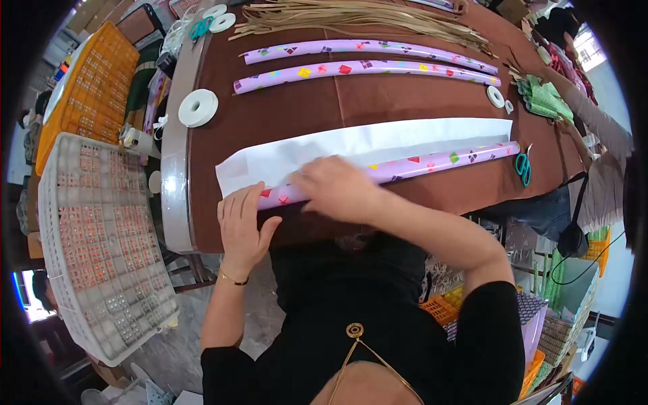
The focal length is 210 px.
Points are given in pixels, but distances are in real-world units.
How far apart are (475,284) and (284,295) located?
0.419 meters

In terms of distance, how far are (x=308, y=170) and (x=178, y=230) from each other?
11.27 inches

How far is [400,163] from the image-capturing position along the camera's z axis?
0.327 m

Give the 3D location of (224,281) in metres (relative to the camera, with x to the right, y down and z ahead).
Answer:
(-0.165, 0.133, 0.298)

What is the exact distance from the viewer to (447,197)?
0.354 m

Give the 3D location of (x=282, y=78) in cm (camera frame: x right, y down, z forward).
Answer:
(-7.7, -23.2, 33.5)

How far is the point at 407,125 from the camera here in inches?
13.72

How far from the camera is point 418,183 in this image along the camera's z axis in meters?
0.342

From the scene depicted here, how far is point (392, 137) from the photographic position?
34.8cm

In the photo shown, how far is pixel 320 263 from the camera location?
442mm

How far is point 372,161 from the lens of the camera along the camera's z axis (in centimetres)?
33.7

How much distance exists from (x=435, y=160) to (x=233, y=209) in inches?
13.70

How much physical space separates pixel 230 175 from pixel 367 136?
25.0 centimetres

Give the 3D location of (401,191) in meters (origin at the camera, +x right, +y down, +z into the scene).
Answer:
(0.134, -0.017, 0.343)

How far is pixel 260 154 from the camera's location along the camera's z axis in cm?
33.3

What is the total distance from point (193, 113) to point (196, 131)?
0.038 m

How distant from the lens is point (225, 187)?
33.3cm
